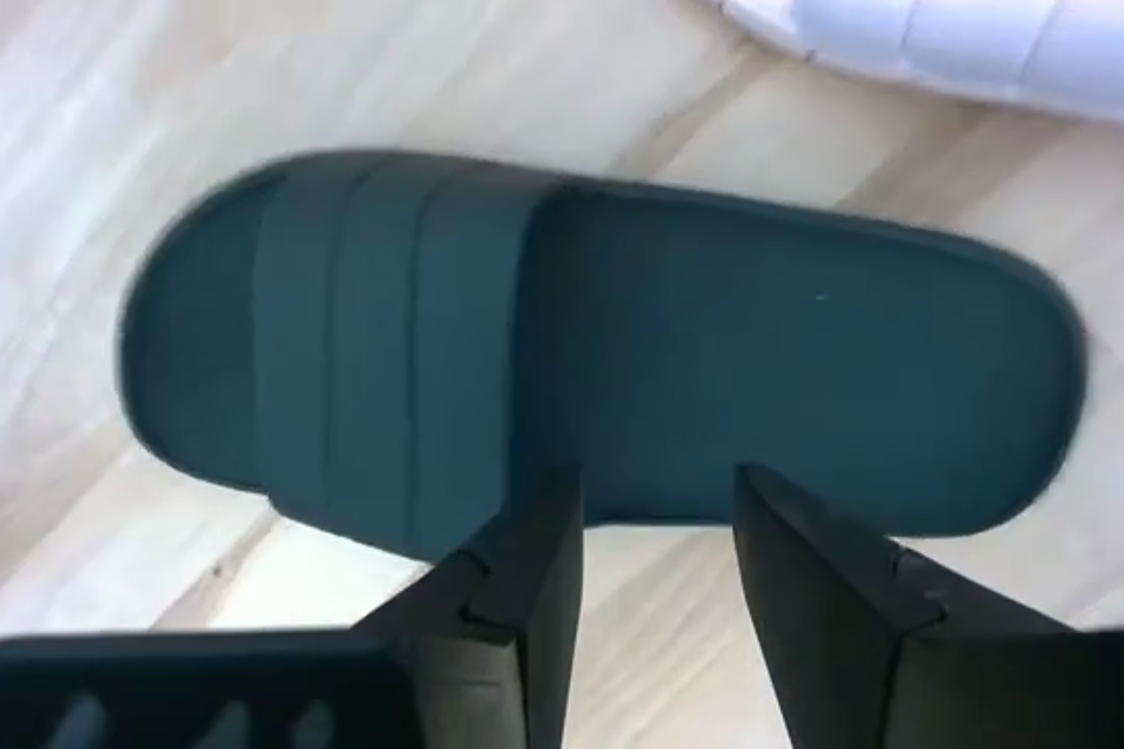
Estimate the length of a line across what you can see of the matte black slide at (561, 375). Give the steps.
Real size ≈ 23.3 cm
Edges: (124, 313), (1066, 447)
Apparent size = √((1066 − 124)² + (447 − 313)²) = 951 px
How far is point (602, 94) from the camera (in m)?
0.174
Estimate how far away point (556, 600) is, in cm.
7.7
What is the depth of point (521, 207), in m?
0.131
